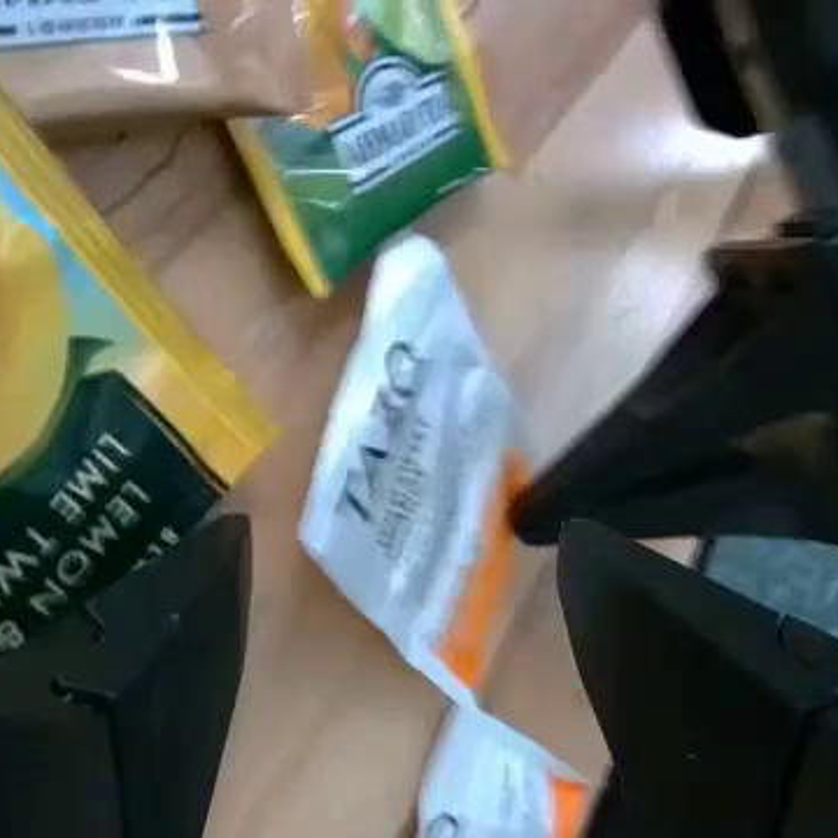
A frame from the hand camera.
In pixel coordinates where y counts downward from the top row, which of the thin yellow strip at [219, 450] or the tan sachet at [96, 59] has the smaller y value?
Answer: the tan sachet
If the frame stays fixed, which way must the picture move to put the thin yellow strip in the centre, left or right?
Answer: right
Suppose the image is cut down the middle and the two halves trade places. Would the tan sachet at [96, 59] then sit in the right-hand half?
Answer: yes
